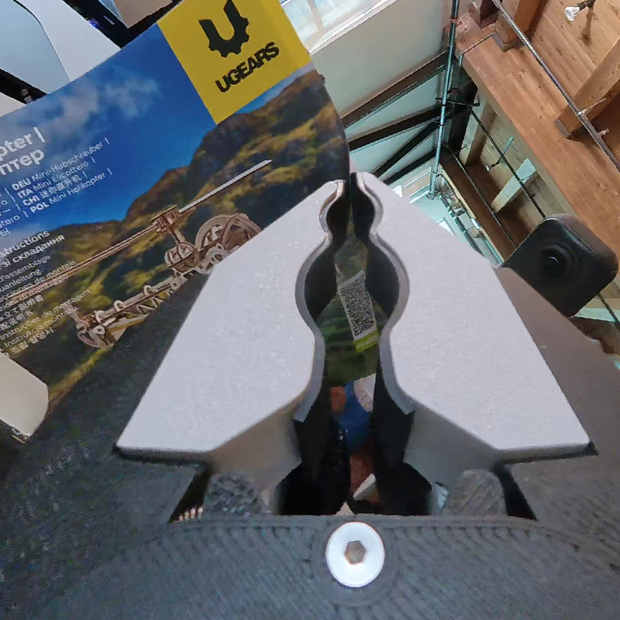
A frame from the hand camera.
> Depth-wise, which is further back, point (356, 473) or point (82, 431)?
Point (356, 473)
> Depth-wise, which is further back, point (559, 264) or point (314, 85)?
Point (559, 264)
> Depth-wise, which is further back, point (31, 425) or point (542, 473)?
Point (31, 425)
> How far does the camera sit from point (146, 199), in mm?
~160 millimetres
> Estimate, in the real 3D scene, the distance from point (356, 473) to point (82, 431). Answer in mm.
~191 millimetres
